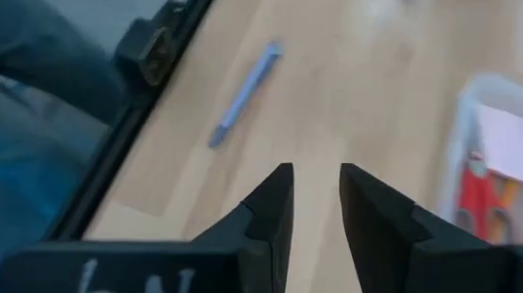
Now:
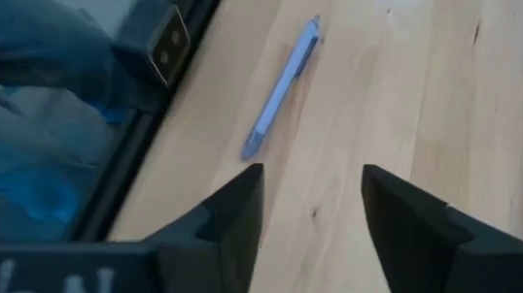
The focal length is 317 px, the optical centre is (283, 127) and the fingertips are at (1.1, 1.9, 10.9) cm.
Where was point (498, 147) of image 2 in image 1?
[414, 146]
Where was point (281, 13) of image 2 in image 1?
[248, 35]
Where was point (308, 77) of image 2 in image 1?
[267, 85]
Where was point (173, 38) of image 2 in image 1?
[161, 50]
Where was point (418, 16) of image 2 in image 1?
[361, 41]
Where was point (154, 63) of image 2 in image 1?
[145, 69]
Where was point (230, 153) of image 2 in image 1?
[201, 142]
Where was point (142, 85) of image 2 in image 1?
[134, 87]
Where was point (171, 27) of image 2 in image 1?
[159, 43]
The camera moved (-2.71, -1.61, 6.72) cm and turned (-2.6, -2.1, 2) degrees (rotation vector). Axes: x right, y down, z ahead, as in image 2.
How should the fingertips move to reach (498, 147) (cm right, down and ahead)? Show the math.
Match in image 1: (414, 146)
Lens distortion: small
With the camera's turn undone = (414, 146) rotated by (2.6, 2.1, -2) degrees = (428, 127)
Parallax in x = 428 - 498 = -70 px
Pixels from centre = 428 - 283 = 145 px
Depth = (focal length · move right - pixels from centre · move ahead) / parallax = (317 · (-2.71) - 145 · 6.72) / (-70) = (-859.07 - 974.4) / (-70) = -1833.47 / (-70) = 26.2 cm
Right of the camera ≈ 18.0 cm
Down from the camera ≈ 1.7 cm
Offset = (right, down, depth) - fingertips = (18.0, 1.7, 26.2) - (1.1, 1.9, 10.9) = (16.9, -0.2, 15.3) cm
Between the fingers? no
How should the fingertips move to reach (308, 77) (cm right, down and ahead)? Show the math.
Match in image 1: (267, 85)
Lens distortion: small
With the camera's turn undone = (267, 85) rotated by (2.6, 2.1, -2) degrees = (277, 71)
Parallax in x = 277 - 308 = -31 px
Pixels from centre = 277 - 283 = -6 px
Depth = (focal length · move right - pixels from centre · move ahead) / parallax = (317 · (-2.71) - (-6) · 6.72) / (-31) = (-859.07 - (-40.32)) / (-31) = -818.75 / (-31) = 26.4 cm
Right of the camera = (x - centre x) · depth / focal length = (308 - 283) · 26.4 / 317 = 2.1 cm
Down from the camera = (y - centre y) · depth / focal length = (77 - 127) · 26.4 / 317 = -4.2 cm
Offset = (right, down, depth) - fingertips = (2.1, -4.2, 26.4) - (1.1, 1.9, 10.9) = (1.0, -6.1, 15.5) cm
Between the fingers? no
